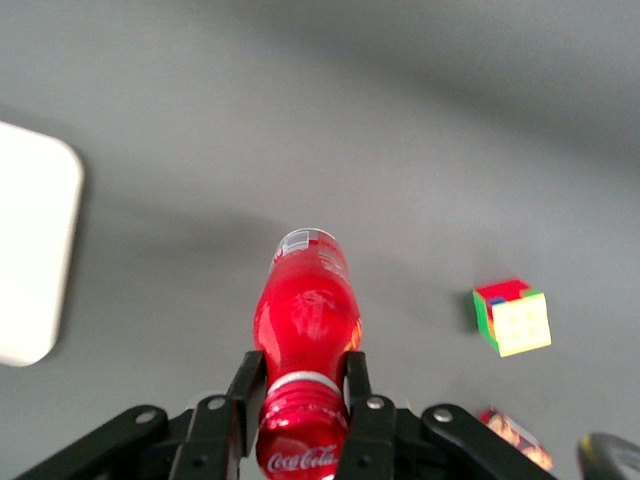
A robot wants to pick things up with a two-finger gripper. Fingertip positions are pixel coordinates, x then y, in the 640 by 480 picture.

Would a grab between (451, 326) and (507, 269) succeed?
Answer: No

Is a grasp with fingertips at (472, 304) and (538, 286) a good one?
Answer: Yes

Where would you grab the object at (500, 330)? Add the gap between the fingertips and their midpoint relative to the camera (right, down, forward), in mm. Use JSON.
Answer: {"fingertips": [[478, 339], [539, 288]], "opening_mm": 89, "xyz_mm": [210, 84, 436]}

